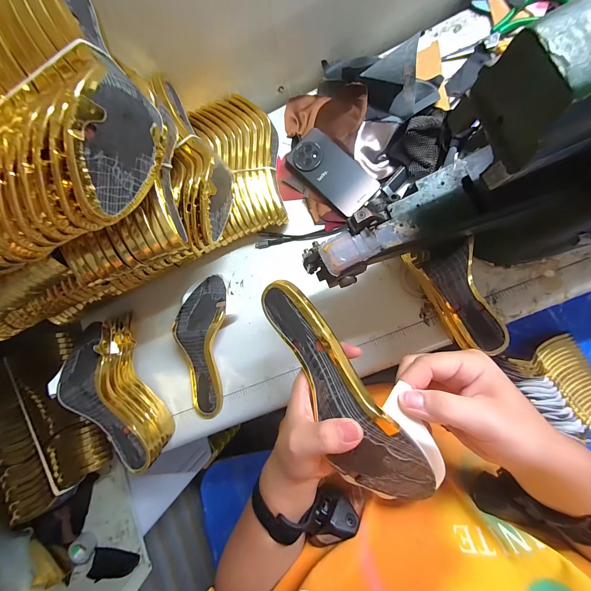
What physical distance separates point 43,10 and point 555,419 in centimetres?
113.3

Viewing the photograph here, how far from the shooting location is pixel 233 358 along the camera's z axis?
1.529ft

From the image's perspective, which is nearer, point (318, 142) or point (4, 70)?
point (4, 70)

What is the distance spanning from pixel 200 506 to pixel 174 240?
46.54 inches

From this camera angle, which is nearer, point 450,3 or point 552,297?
point 552,297

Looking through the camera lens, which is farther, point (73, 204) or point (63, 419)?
point (63, 419)

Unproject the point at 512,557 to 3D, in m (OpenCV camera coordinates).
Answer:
(0.191, 0.230, 0.224)

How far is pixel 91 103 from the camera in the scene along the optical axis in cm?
19.3

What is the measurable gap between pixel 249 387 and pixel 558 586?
1.289ft

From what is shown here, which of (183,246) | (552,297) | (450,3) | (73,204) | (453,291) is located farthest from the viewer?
(450,3)

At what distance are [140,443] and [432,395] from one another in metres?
0.427

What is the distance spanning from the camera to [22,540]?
55.3cm

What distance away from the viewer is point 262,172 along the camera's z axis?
419mm

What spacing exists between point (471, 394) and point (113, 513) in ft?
2.398

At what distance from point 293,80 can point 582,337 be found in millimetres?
1031

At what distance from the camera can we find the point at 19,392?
50.1cm

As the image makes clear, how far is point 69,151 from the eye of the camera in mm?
190

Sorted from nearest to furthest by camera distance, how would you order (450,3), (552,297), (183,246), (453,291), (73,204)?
(73,204)
(183,246)
(453,291)
(552,297)
(450,3)

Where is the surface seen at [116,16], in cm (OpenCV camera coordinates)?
(-21.3, -33.2, 30.4)

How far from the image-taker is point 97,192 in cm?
21.3

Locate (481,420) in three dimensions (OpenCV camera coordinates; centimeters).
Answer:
(13.3, 8.9, 18.3)

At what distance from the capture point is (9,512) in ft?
1.539

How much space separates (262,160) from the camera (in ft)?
1.363
